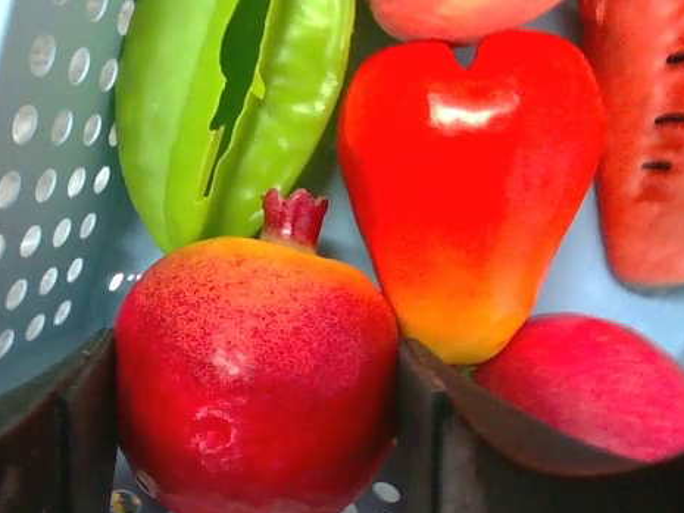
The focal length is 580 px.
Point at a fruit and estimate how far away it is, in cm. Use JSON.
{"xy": [256, 347], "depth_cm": 11.3}
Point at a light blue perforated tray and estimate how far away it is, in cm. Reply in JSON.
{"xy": [40, 244], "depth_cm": 14.6}
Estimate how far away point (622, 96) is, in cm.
15.8
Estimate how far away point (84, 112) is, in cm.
14.2
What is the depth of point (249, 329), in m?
0.114
